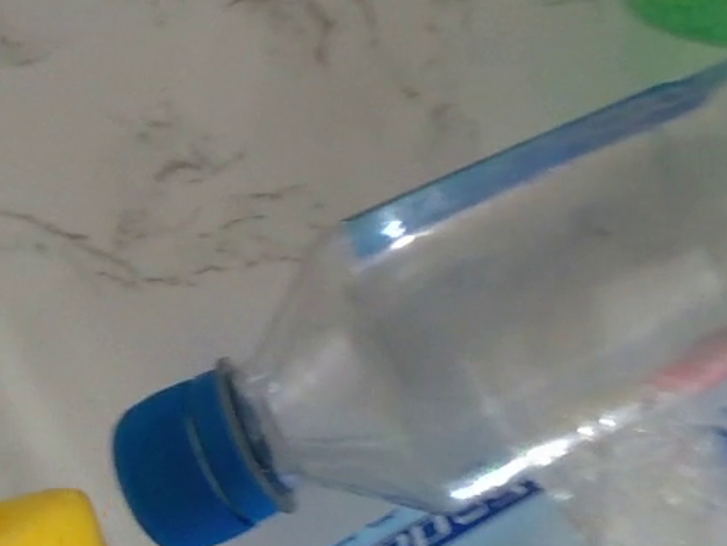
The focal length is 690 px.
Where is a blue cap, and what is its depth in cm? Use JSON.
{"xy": [197, 478], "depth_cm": 11.6}
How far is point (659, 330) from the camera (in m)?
0.119
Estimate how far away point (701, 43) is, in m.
0.154
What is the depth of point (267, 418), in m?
0.124
